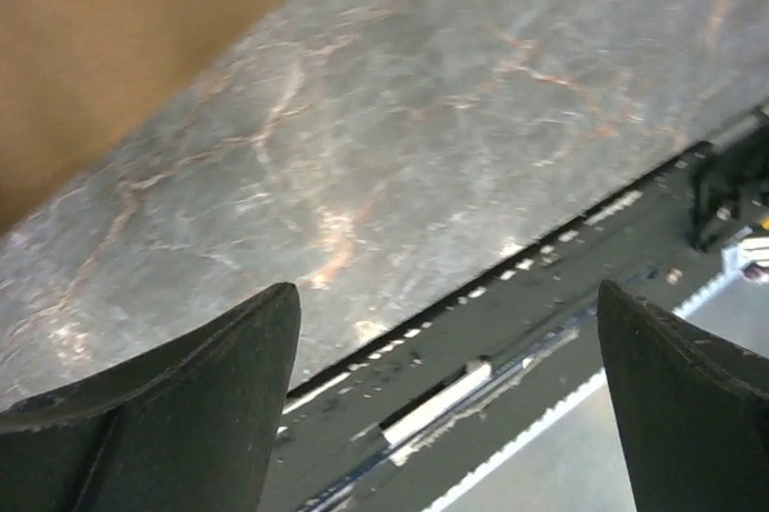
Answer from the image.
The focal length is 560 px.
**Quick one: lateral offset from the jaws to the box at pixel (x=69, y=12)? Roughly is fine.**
left 11 cm

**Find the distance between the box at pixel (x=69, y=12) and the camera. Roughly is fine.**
around 16 cm

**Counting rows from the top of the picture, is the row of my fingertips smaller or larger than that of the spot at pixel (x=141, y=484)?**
smaller

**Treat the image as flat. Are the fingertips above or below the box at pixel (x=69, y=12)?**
below

